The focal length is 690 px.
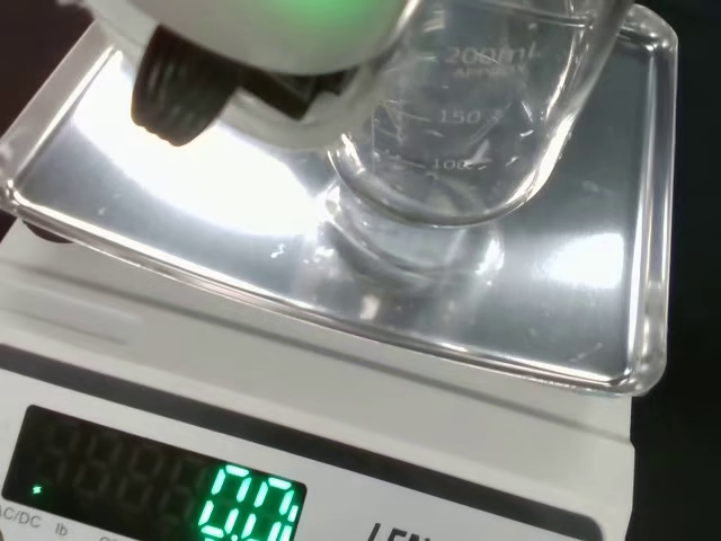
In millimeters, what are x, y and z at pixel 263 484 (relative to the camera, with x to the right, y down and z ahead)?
(-27, 56, 182)

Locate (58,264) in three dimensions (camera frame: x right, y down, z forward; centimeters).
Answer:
(-8.7, -0.2, 19.6)

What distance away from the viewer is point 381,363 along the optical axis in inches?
7.49

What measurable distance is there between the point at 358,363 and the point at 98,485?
0.076 meters

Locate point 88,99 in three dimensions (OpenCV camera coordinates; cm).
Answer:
(-8.2, -5.1, 20.6)

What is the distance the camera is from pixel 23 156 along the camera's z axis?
19.0 centimetres

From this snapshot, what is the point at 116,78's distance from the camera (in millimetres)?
212

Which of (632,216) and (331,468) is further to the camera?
(632,216)

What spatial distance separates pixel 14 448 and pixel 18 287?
43 millimetres

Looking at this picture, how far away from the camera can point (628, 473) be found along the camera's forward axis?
0.599 feet

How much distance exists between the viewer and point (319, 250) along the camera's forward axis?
19.1 cm

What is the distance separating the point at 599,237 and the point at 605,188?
2.0 centimetres

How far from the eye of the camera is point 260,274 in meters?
0.184

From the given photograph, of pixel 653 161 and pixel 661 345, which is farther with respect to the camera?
pixel 653 161

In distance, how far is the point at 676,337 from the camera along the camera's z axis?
0.849 ft

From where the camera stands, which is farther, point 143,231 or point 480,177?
point 480,177

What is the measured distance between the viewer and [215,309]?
0.194 metres

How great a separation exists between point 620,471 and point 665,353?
0.111ft

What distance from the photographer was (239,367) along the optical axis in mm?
186

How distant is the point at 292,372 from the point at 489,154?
3.53 inches

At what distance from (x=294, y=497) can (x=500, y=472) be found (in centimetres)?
5.4
